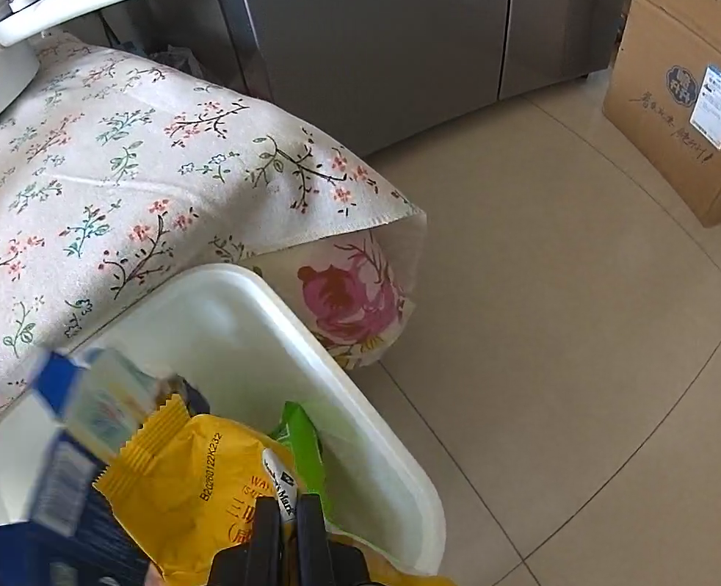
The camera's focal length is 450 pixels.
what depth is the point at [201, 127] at 26.7 cm
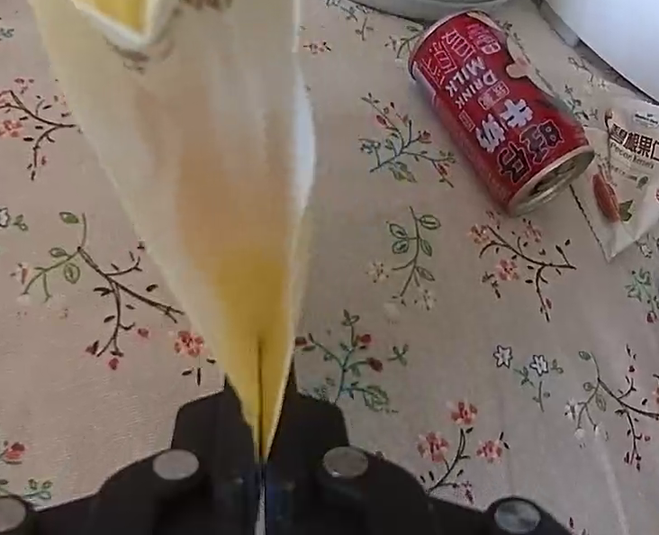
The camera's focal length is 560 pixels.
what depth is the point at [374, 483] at 8.0 cm
